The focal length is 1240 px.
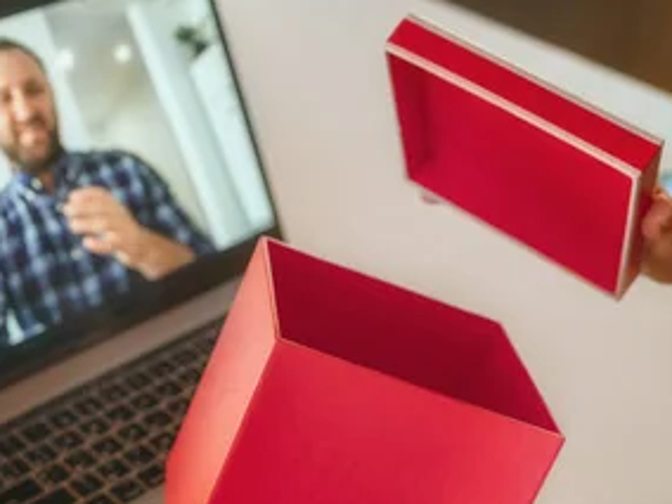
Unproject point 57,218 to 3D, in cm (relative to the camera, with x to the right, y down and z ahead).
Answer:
(-17, -2, 76)

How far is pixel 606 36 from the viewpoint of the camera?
8.10ft

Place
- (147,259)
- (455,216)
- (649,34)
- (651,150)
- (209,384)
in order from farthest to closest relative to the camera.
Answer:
1. (649,34)
2. (455,216)
3. (147,259)
4. (651,150)
5. (209,384)

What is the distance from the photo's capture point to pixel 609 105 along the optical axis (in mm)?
1142

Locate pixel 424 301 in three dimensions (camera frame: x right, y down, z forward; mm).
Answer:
(40, 23, 573)

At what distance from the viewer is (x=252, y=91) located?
114 centimetres

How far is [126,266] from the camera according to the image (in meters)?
0.81

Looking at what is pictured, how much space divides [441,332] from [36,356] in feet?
0.99

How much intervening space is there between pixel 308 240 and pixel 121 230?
195 millimetres

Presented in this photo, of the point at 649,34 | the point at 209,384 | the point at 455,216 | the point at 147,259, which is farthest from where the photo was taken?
the point at 649,34

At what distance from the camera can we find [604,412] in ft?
2.62

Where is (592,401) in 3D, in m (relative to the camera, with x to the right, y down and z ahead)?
(0.16, 0.10, 0.81)

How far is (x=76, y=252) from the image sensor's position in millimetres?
780

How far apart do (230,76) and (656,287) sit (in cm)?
34

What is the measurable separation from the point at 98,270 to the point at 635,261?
1.10ft

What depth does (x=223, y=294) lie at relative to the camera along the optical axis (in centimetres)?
85

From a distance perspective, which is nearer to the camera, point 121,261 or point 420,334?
point 420,334

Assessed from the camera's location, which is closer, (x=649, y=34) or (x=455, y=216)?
(x=455, y=216)

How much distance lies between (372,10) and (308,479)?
0.87m

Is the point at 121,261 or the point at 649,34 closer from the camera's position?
the point at 121,261

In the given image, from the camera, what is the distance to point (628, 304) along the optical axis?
0.90 meters

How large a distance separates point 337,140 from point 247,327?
1.93 feet

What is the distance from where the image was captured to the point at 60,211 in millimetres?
765
